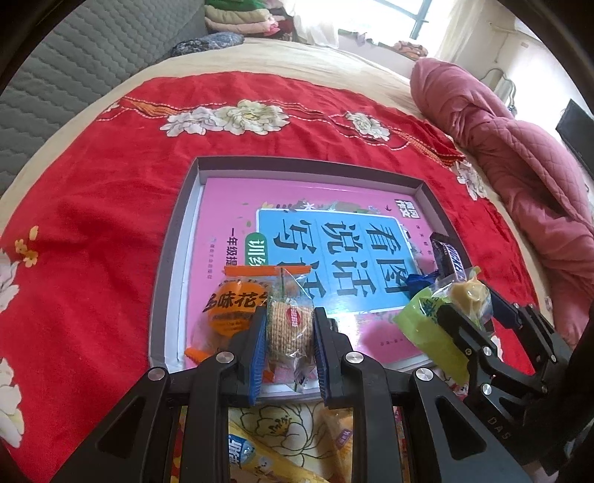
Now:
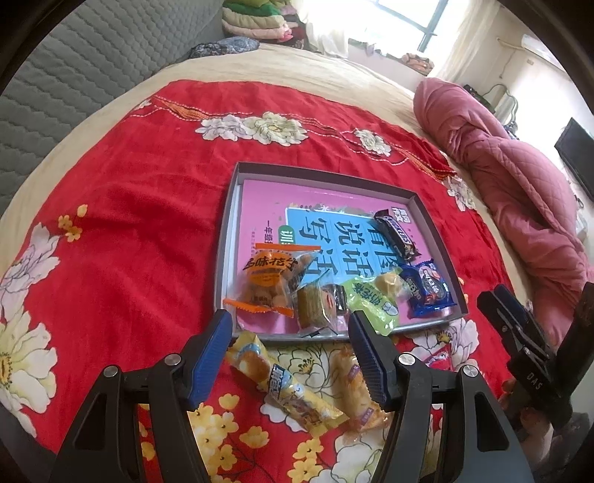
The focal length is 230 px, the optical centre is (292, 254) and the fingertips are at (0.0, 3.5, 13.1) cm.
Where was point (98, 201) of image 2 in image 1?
[47, 221]
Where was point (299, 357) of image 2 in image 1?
[269, 417]
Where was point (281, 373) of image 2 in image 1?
[239, 446]
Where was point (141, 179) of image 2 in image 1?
[91, 189]
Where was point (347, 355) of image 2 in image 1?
[336, 415]
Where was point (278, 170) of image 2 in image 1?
[250, 163]
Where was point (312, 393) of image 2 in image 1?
[288, 461]
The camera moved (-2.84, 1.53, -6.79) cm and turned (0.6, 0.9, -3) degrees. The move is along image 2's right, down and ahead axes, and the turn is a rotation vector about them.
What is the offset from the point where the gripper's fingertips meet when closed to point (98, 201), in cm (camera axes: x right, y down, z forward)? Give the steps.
In image 1: (47, 221)
Lens distortion: too large to triangulate
Depth by eye ≈ 20.1 cm
Right of the camera ≈ -23.8 cm
Down from the camera ≈ -6.5 cm
Offset = (right, down, depth) - fingertips = (-23.8, -6.5, 20.1) - (0.0, 3.5, 13.1) = (-23.8, -10.0, 7.0) cm
Between the fingers? no
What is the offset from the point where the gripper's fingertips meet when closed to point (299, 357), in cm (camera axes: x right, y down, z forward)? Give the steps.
In image 1: (269, 417)
Lens distortion: too large to triangulate
Depth by eye ≈ 18.8 cm
Right of the camera ≈ 0.6 cm
Down from the camera ≈ 9.1 cm
Offset = (right, down, depth) - fingertips = (0.6, 9.1, 18.8) - (0.0, 3.5, 13.1) = (0.6, 5.6, 5.7) cm
Between the fingers? no
